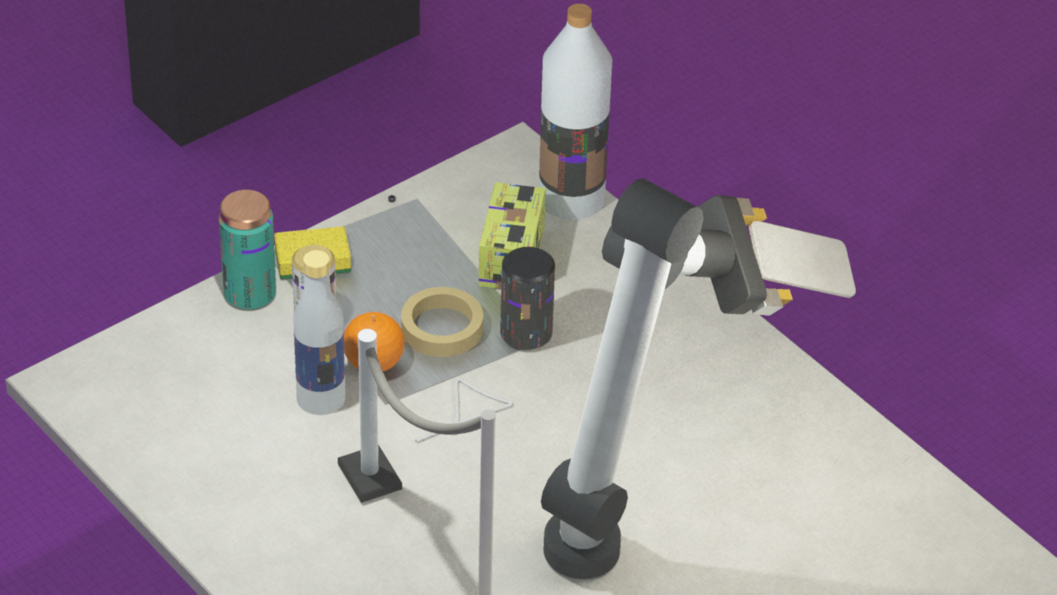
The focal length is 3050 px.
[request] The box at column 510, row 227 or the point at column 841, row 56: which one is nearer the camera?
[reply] The box at column 510, row 227
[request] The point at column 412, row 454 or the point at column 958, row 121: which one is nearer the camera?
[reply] The point at column 412, row 454
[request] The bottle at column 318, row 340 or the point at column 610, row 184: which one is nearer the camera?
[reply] The bottle at column 318, row 340
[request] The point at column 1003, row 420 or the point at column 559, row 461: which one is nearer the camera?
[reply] The point at column 559, row 461
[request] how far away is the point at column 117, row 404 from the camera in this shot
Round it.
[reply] Approximately 3.7 m
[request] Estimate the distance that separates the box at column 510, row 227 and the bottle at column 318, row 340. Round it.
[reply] Approximately 0.4 m
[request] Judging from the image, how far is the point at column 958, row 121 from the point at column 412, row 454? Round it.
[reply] Approximately 2.1 m
